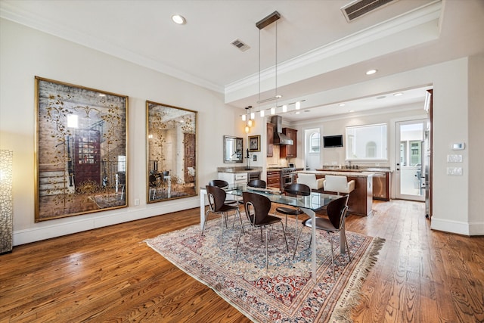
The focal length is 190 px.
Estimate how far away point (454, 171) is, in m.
3.004
